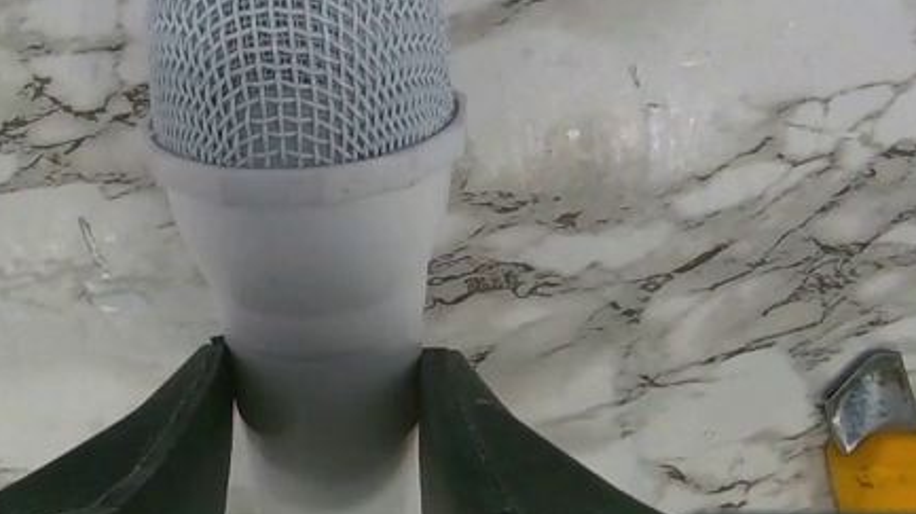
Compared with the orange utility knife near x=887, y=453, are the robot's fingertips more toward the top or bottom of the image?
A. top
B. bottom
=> A
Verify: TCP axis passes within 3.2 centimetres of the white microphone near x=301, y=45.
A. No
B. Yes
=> A
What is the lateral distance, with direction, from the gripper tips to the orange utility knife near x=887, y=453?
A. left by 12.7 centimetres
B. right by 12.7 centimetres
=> B
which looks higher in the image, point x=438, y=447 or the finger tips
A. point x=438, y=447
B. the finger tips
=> B
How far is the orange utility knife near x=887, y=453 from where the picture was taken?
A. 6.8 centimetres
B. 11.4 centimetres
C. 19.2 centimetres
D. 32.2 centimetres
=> C
